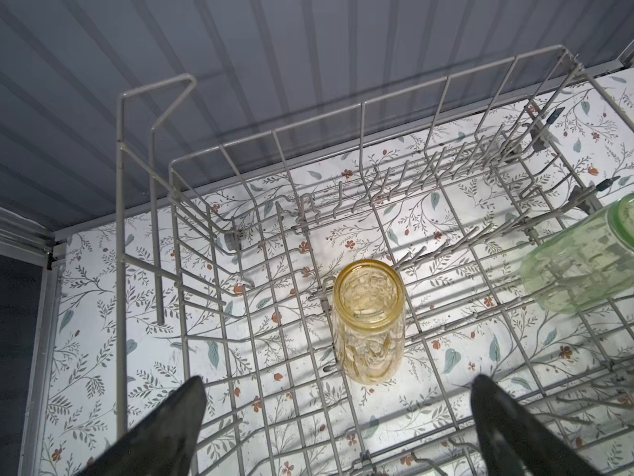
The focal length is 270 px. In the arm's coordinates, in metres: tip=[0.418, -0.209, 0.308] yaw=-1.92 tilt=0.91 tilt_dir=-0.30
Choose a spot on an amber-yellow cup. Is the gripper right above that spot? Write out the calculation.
Amber-yellow cup: at (369, 325)
Going straight down, the gripper lands at: (350, 376)
Gap right in the picture ~ 0.018 m
Gap up in the picture ~ 0.035 m
Picture right, in the arm's axes = (cos(yaw), sin(yaw)) = (cos(-1.92), sin(-1.92)) = (-0.342, -0.940)
Picture up, in the arm's axes = (-sin(yaw), cos(yaw)) = (0.940, -0.342)
Move = gap right * picture right + gap up * picture up = 0.018 * (-0.342, -0.940) + 0.035 * (0.940, -0.342) = (0.027, -0.029) m
New position = tip + move = (0.418, -0.209) + (0.027, -0.029) = (0.445, -0.238) m
Distance to move = sqrt(0.027**2 + (-0.029)**2) = 0.040 m
Lined up (within 0.02 m)? 0.040 >= 0.02, so no
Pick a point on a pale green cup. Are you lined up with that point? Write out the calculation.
Pale green cup: at (590, 259)
Going straight down, the gripper lands at: (350, 376)
Gap right in the picture ~ 0.231 m
Gap up in the picture ~ 0.093 m
Picture right, in the arm's axes = (cos(yaw), sin(yaw)) = (cos(-1.92), sin(-1.92)) = (-0.342, -0.940)
Picture up, in the arm's axes = (-sin(yaw), cos(yaw)) = (0.940, -0.342)
Move = gap right * picture right + gap up * picture up = 0.231 * (-0.342, -0.940) + 0.093 * (0.940, -0.342) = (0.008, -0.249) m
New position = tip + move = (0.418, -0.209) + (0.008, -0.249) = (0.426, -0.458) m
Distance to move = sqrt(0.008**2 + (-0.249)**2) = 0.249 m
Lined up (within 0.02 m)? 0.249 >= 0.02, so no
